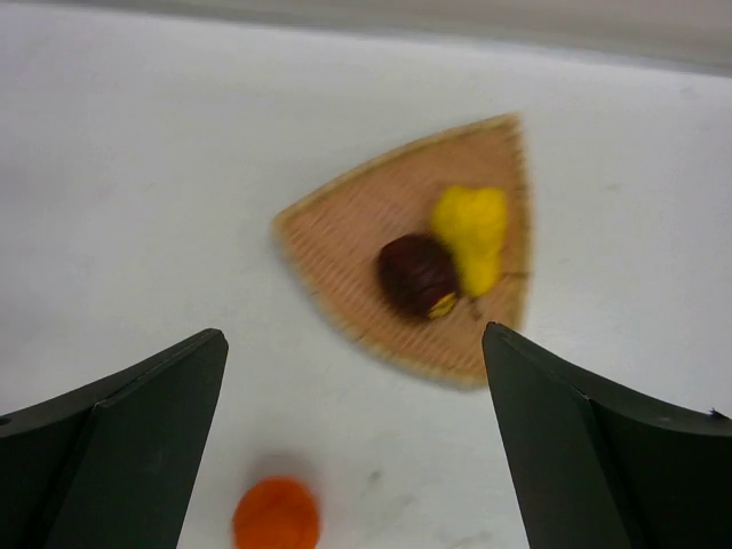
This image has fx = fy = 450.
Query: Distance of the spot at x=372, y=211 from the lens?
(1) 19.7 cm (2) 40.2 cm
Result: 2
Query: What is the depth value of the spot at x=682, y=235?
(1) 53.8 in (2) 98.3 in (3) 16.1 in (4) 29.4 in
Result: 3
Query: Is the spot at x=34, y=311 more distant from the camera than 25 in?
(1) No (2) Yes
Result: 1
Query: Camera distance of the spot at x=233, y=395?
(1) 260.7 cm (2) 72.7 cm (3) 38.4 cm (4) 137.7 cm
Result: 3
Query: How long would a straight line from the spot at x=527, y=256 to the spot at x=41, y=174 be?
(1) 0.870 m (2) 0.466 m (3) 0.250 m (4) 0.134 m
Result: 2
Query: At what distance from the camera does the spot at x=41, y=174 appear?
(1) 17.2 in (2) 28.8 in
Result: 1
